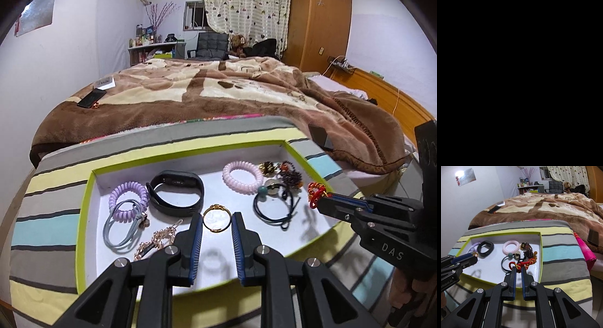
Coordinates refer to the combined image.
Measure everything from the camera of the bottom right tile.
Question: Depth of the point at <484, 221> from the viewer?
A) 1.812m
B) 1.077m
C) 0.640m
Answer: C

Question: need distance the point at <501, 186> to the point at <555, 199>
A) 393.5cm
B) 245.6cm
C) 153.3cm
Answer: C

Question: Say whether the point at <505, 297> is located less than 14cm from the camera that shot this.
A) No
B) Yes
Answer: B

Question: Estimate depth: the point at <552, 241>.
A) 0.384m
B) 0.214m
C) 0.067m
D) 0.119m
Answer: B

